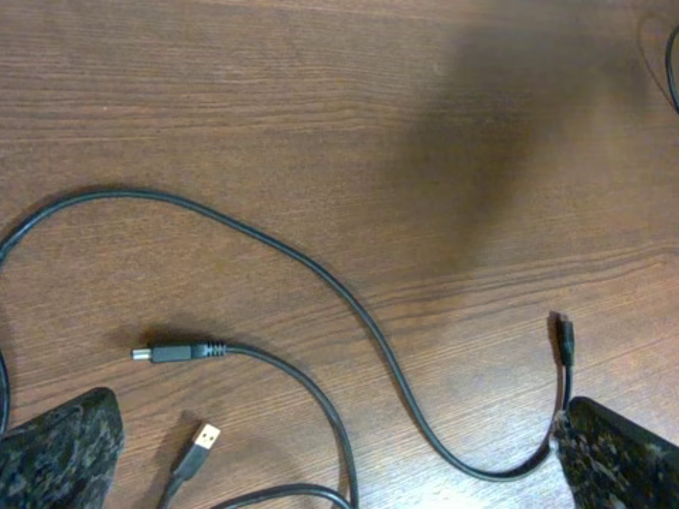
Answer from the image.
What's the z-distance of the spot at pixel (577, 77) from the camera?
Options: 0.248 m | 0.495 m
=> 0.495 m
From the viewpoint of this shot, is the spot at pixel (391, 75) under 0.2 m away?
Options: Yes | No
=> No
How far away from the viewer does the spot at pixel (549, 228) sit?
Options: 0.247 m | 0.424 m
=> 0.424 m
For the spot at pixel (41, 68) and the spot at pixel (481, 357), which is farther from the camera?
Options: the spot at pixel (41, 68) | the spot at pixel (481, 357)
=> the spot at pixel (481, 357)
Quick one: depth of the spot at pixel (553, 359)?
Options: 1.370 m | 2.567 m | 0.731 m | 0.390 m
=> 0.390 m
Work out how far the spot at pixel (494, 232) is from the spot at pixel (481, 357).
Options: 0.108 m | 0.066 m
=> 0.108 m
